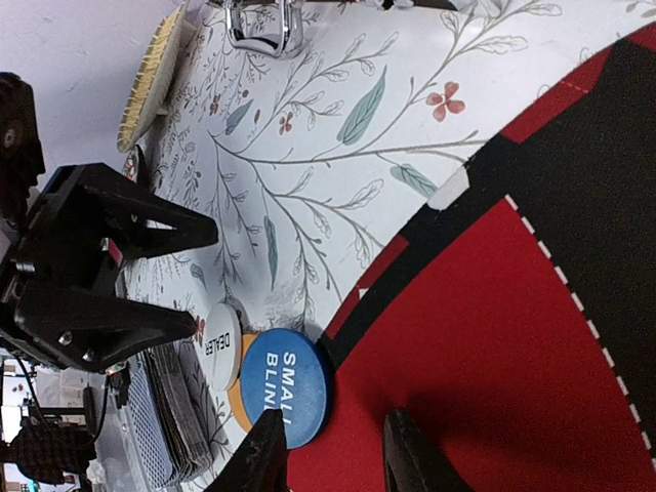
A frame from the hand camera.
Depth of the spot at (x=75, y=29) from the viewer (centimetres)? Its depth is about 33.0 cm.
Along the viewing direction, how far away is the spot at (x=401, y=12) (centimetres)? Roughly 11.9 cm.
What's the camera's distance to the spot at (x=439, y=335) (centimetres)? That's 9.1 cm.
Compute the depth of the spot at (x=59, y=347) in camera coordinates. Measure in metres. Roughly 0.124 m from the viewpoint.
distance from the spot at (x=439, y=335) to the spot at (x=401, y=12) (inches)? They're about 4.8 in apart.
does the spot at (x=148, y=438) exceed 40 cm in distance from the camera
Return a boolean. False
